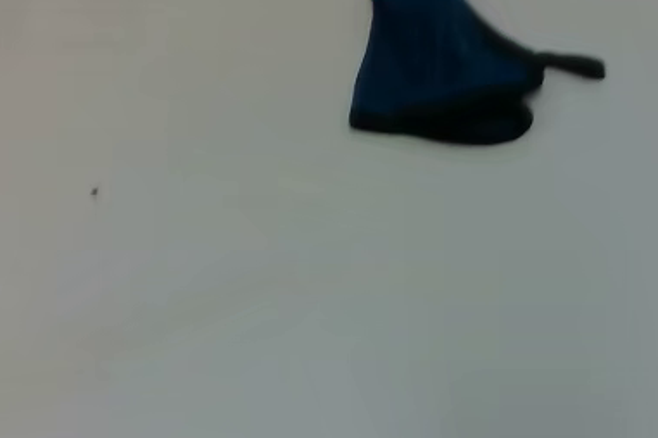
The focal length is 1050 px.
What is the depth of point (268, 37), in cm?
64.4
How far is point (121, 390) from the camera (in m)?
0.531
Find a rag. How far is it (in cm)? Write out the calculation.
Pixel: (430, 57)
Edge pixels: (368, 43), (601, 77)
Size in the image = sqrt((601 - 368)^2 + (77 - 43)^2) = 235 px
True size ≈ 14.0 cm
Depth = focal length * true size / size in the image = 1050 * 14.0 / 235 = 62.6 cm
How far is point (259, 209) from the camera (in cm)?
58.3
